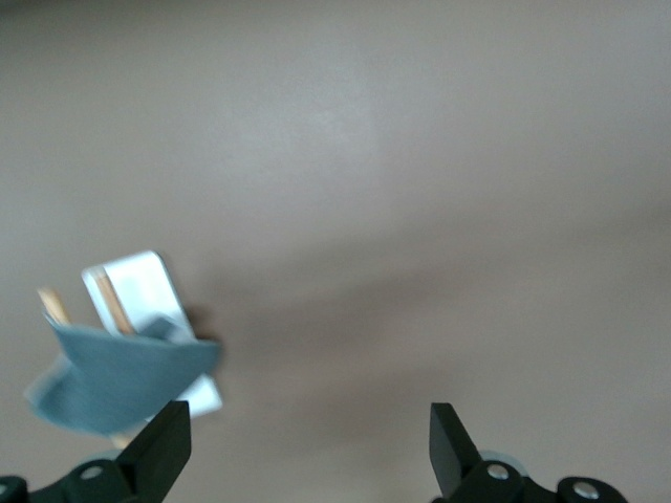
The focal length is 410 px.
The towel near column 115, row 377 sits 388 mm from the gripper's fingertips.
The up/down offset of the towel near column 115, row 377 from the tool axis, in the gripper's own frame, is 101 mm down.
